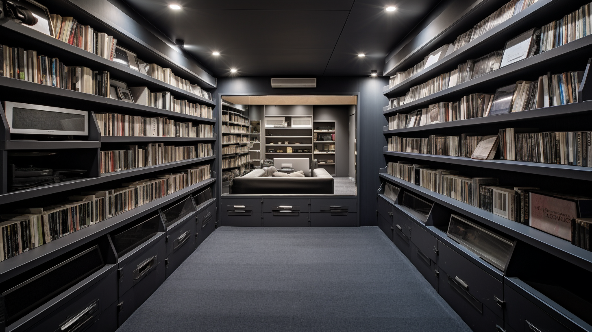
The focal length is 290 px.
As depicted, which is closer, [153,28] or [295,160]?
[153,28]

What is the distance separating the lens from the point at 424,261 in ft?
9.27

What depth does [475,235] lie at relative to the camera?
2.14 meters

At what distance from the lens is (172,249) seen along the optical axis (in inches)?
115

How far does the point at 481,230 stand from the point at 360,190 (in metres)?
2.69

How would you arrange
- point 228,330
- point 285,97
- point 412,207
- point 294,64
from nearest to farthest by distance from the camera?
point 228,330, point 412,207, point 294,64, point 285,97

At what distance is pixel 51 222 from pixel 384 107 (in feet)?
13.9

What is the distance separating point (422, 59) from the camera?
329 centimetres

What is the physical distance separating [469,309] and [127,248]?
2596mm

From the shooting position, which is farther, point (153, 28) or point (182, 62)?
point (182, 62)

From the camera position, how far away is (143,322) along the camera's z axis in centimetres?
212

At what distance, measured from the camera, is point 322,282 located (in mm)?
2727

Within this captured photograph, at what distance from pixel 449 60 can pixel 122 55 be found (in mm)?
2788

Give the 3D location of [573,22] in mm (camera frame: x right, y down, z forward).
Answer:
(1370, -705, 1406)

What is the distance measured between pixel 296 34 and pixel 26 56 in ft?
7.33

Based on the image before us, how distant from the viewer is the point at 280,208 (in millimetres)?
4664

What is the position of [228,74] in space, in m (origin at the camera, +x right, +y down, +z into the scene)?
(-1.10, -1.50, 4.65)

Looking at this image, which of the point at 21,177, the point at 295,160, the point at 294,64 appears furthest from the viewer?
the point at 295,160

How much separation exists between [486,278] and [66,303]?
251 cm

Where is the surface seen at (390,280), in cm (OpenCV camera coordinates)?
(93, 112, 278)

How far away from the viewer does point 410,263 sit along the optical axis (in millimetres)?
3207

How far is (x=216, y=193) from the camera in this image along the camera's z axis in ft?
15.6

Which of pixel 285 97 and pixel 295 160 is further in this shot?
pixel 295 160
